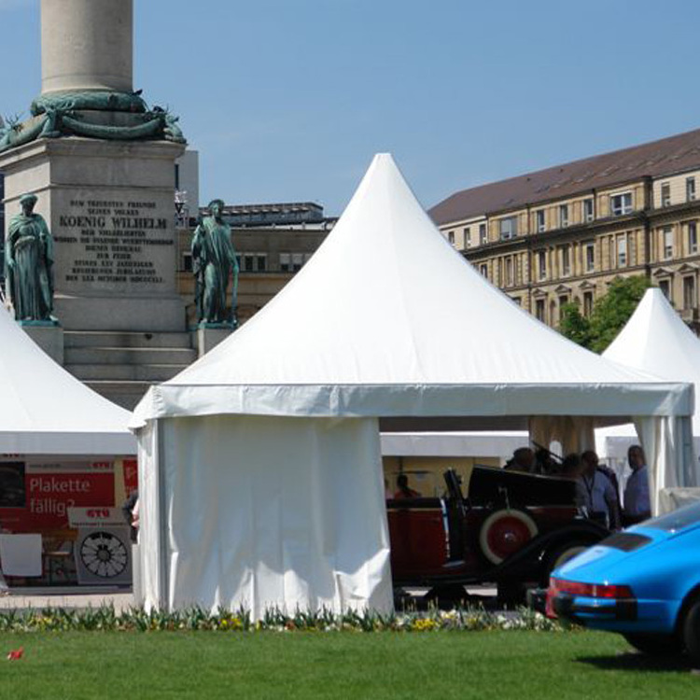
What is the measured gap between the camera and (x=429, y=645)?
20125 mm

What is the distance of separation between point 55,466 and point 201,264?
10315 mm

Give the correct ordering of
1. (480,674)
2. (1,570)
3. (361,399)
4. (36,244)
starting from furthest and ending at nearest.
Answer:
1. (36,244)
2. (1,570)
3. (361,399)
4. (480,674)

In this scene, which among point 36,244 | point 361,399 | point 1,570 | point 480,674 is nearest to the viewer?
point 480,674

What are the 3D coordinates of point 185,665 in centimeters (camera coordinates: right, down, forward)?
(-125, 240, 1847)

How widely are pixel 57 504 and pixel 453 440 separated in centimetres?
574

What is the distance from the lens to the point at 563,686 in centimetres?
1680

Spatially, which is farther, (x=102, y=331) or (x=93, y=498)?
(x=102, y=331)

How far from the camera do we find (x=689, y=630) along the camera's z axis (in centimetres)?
1788

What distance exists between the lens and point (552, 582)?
18.8 metres

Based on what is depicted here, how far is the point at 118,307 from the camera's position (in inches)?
1667

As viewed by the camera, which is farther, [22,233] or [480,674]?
[22,233]

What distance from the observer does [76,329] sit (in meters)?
42.1

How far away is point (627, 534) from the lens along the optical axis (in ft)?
61.6

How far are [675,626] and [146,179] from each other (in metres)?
26.0

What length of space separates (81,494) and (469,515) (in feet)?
31.1

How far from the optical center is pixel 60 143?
1666 inches

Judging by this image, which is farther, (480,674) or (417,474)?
(417,474)

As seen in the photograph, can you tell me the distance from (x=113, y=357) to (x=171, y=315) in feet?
5.51

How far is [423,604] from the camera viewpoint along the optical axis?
2636 centimetres

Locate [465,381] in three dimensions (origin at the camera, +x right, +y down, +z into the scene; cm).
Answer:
(116, 32, 2448)

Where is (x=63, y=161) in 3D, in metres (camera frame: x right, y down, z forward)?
(-5.01, -3.30, 42.38)

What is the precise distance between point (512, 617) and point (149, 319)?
20.5 meters
